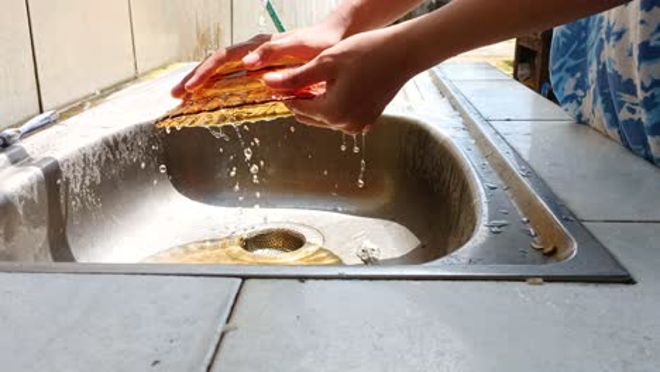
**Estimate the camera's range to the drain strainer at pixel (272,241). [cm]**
roughly 97.5 cm

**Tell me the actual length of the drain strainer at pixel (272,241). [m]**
roughly 0.075 m

